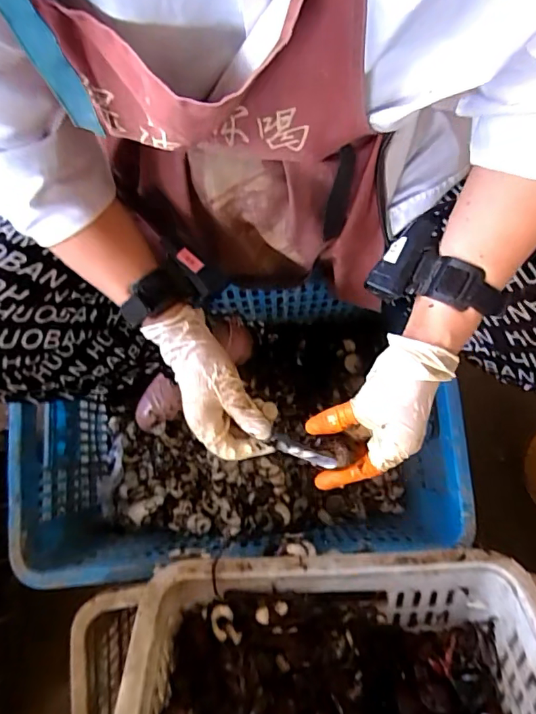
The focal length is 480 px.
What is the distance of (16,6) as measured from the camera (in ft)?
0.748

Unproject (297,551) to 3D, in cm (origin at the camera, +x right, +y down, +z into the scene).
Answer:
(3.1, 20.6, 51.1)

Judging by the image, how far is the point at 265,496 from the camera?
0.641 meters

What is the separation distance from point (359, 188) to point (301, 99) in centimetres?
17.2

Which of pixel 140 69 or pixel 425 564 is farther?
pixel 425 564

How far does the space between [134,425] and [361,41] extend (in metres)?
0.660

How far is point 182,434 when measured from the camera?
738 mm

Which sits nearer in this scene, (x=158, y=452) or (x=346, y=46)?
(x=346, y=46)

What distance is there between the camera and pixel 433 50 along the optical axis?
276mm

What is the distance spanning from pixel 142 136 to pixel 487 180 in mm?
256

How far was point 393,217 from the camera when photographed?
0.495 m

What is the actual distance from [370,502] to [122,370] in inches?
16.54

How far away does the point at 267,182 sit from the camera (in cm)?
43.0

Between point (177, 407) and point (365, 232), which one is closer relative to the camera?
point (365, 232)

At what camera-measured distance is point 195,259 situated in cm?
43.6

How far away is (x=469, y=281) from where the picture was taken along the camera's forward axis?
363 mm

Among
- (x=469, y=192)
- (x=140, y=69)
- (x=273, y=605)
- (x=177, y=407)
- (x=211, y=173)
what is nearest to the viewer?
(x=140, y=69)

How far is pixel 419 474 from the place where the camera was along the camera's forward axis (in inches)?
26.34

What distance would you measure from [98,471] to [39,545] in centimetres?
20.2

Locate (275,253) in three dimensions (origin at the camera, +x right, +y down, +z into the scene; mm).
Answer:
(8, -107, 500)

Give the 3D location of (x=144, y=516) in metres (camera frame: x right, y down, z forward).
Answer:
(-0.184, 0.237, 0.715)

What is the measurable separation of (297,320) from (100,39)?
55.7 centimetres

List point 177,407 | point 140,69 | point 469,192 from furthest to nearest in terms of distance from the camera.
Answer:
point 177,407 → point 469,192 → point 140,69
